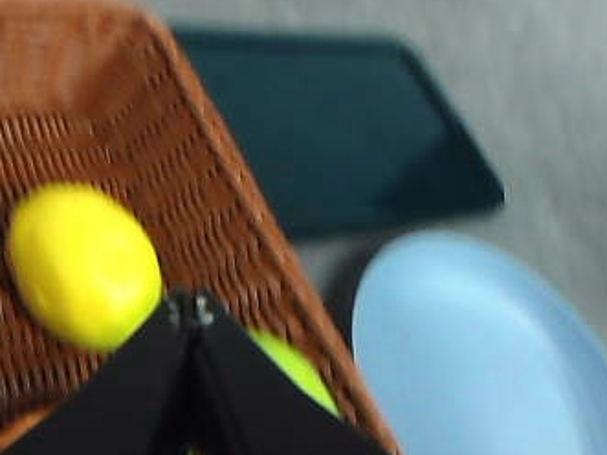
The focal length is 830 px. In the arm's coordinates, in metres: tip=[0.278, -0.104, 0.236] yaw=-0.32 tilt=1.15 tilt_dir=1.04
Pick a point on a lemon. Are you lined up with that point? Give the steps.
Lemon: pixel (81, 265)
Where the gripper would land if it went straight down: below the image
Offset right in the image ≈ 0.027 m
Offset up in the image ≈ 0.119 m
Image right, in the arm's axes = (cos(yaw), sin(yaw)) = (cos(-0.32), sin(-0.32)) = (0.949, -0.315)
Image up, in the arm's axes = (-sin(yaw), cos(yaw)) = (0.315, 0.949)
Move = offset right * image right + offset up * image up = 0.027 * (0.949, -0.315) + 0.119 * (0.315, 0.949) = (0.063, 0.104) m
Goal = tip + move = (0.278, -0.104) + (0.063, 0.104) = (0.341, 0.000) m
Distance to move = sqrt(0.063^2 + 0.104^2) = 0.122 m
Lined up (within 0.02 m)? 0.122 >= 0.02, so no
